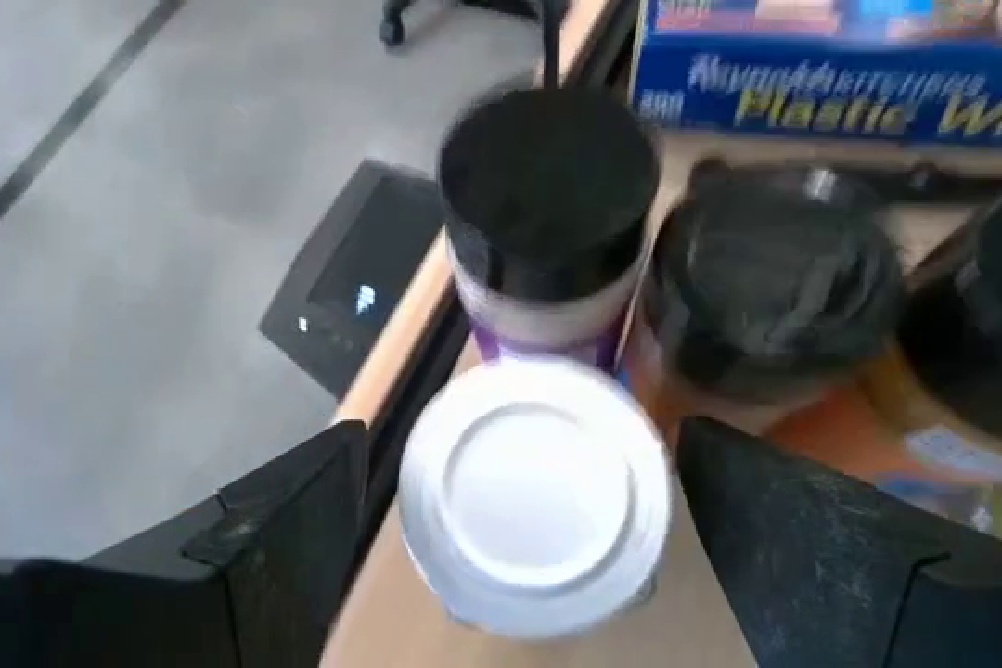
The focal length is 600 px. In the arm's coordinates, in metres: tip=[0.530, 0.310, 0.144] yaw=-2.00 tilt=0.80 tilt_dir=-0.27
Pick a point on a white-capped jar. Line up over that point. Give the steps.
White-capped jar: at (537, 487)
Where the gripper would land: (518, 443)
Offset right in the image: about 0.005 m
Offset up in the image: about -0.012 m
Image right, in the arm's axes = (cos(yaw), sin(yaw)) = (cos(-2.00), sin(-2.00)) = (-0.416, -0.909)
Image up, in the arm's axes = (-sin(yaw), cos(yaw)) = (0.909, -0.416)
Move = offset right * image right + offset up * image up = 0.005 * (-0.416, -0.909) + (-0.012) * (0.909, -0.416) = (-0.013, 0.000) m
New position = tip + move = (0.530, 0.310) + (-0.013, 0.000) = (0.517, 0.310) m
Length of the move = sqrt((-0.013)^2 + 0.000^2) = 0.013 m
Lined up to begin with (within 0.02 m)? 0.013 < 0.02, so yes
